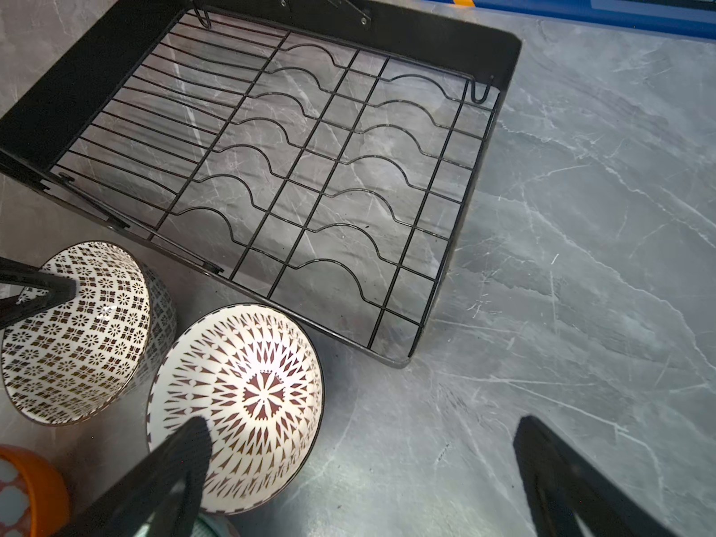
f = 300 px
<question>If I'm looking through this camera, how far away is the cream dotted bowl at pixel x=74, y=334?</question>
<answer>24.7 centimetres.</answer>
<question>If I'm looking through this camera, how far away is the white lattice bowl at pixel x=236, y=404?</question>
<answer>23.9 centimetres.</answer>
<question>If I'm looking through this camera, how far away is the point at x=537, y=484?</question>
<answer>8.5 centimetres.</answer>
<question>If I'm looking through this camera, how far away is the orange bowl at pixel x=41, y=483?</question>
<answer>20.3 centimetres.</answer>
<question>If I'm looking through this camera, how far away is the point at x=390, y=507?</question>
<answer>21.9 centimetres.</answer>
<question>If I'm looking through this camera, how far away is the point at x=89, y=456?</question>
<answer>25.0 centimetres.</answer>
